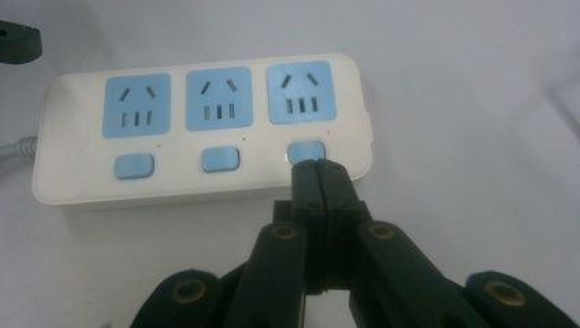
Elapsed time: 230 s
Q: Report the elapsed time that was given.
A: 230 s
Q: So how far away from us is the surface at (x=18, y=114) in this picture? [m]
A: ~0.180 m
Q: Distance of the end switch at (x=305, y=152) from the lens? [m]
A: ~0.145 m
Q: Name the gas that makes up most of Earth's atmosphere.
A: Nitrogen
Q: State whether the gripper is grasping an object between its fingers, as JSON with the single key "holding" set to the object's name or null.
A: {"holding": null}
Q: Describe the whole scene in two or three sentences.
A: A white power strip with three blue socket panels and three blue switches lies on a plain, pale grey surface. A dark gripper with closed fingers reaches in from the bottom, its tip overlapping the rightmost switch in the view. A pale cord leaves the strip on the left, and parts of other dark objects show at the left and right edges.
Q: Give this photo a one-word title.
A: Sockets
